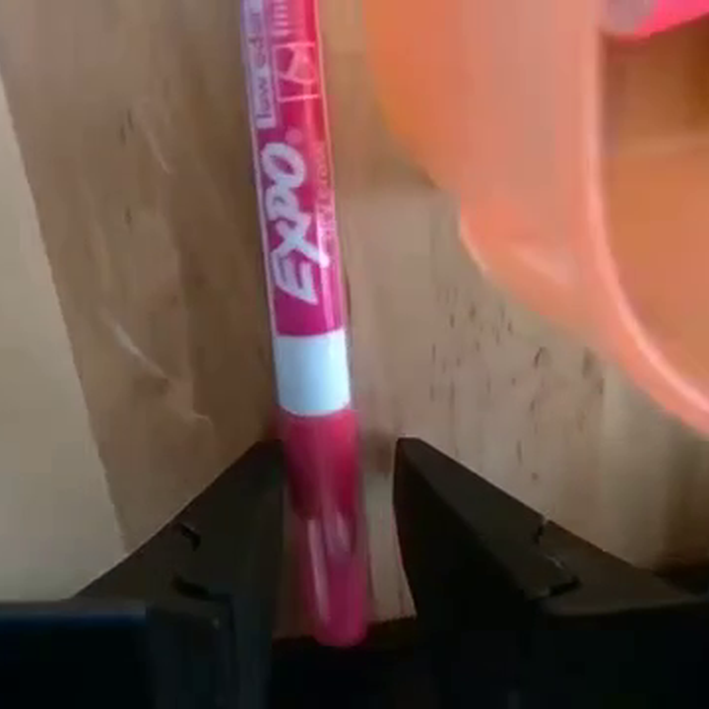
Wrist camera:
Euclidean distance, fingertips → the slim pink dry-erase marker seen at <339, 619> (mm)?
26mm
